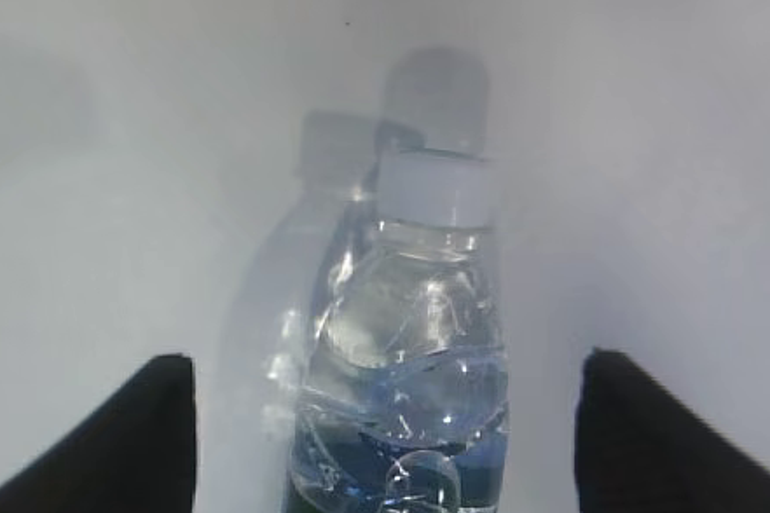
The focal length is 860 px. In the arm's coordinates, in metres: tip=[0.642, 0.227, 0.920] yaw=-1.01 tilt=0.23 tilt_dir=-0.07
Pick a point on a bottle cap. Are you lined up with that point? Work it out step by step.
Bottle cap: at (428, 187)
Where the gripper would land: (319, 209)
Offset right in the image ≈ 0.025 m
Offset up in the image ≈ 0.014 m
Image right, in the arm's axes = (cos(yaw), sin(yaw)) = (cos(-1.01), sin(-1.01)) = (0.532, -0.847)
Image up, in the arm's axes = (-sin(yaw), cos(yaw)) = (0.847, 0.532)
Move = offset right × image right + offset up × image up = 0.025 × (0.532, -0.847) + 0.014 × (0.847, 0.532) = (0.025, -0.014) m
Target = tip + move = (0.642, 0.227) + (0.025, -0.014) = (0.667, 0.213) m
Distance to move = √(0.025² + (-0.014)²) = 0.029 m
Lined up (within 0.02 m)? 0.029 ≥ 0.02, so no
